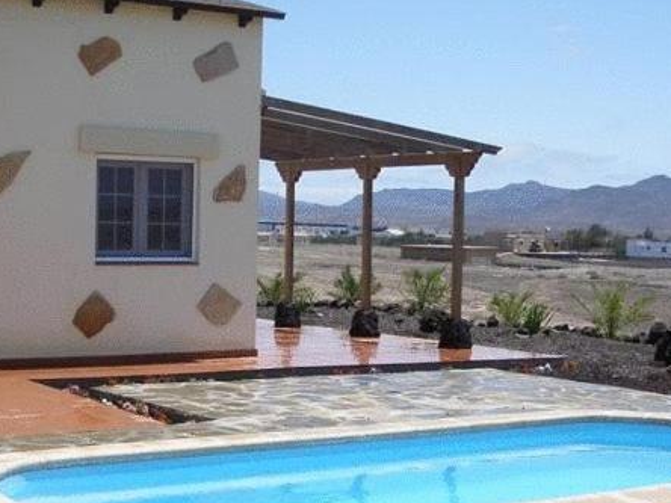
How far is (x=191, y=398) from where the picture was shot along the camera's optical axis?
1167 centimetres

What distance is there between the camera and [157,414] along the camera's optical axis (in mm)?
10953

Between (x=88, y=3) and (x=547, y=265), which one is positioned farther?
(x=547, y=265)

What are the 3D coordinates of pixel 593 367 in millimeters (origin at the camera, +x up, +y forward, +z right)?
(-1399, 15410, 3101)

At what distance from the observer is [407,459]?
9.92 m

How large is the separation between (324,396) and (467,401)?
1358 mm

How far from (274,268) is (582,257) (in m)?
30.6

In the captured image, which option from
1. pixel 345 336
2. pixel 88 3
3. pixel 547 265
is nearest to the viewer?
pixel 88 3

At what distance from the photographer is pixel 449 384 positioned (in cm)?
1332

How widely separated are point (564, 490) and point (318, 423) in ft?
6.94

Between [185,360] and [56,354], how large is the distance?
1.38 meters

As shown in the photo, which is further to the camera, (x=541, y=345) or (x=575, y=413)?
(x=541, y=345)

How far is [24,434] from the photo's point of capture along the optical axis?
959 centimetres

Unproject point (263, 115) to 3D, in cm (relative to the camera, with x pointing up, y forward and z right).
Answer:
(163, 1561, -86)

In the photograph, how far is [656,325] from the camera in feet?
59.1

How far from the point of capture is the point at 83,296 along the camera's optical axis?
13.8 m

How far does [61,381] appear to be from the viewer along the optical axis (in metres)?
12.2

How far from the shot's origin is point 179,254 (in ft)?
47.7

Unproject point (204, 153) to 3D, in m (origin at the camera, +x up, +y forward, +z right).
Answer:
(1.09, 14.40, -1.45)

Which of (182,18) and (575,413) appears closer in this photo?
(575,413)

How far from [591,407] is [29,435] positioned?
5.33m

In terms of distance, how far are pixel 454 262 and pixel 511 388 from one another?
403 centimetres

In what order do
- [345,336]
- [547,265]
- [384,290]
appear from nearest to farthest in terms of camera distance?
1. [345,336]
2. [384,290]
3. [547,265]
